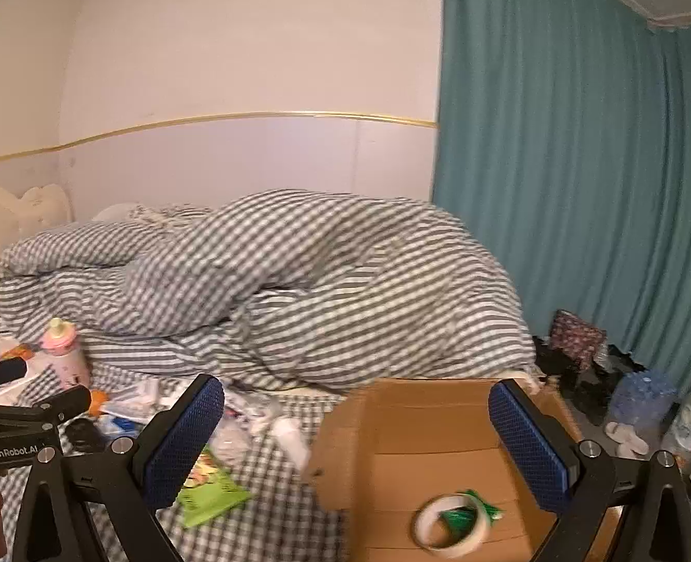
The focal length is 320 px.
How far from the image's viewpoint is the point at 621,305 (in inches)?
60.99

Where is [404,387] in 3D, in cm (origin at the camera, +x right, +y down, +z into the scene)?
(7.2, 13.2, 37.7)

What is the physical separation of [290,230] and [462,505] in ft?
1.594

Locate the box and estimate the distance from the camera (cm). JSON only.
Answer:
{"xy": [410, 435], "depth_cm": 40.9}

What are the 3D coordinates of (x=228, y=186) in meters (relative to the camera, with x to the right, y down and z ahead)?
(-0.522, -0.421, 1.317)

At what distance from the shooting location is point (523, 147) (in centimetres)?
127.3

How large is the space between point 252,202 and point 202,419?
1.644ft

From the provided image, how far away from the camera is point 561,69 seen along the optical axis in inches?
42.43

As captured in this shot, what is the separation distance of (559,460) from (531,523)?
38.3 centimetres

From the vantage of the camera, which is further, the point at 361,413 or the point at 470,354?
the point at 470,354

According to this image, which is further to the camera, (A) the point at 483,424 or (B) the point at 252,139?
(B) the point at 252,139

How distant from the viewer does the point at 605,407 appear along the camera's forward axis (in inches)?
44.21

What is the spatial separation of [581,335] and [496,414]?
6.499 ft

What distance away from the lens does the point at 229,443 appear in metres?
0.397

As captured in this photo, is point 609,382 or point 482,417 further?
point 609,382

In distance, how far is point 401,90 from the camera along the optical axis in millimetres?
1155

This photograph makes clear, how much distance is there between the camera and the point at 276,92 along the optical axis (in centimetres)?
116.5

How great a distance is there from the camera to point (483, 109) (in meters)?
1.209
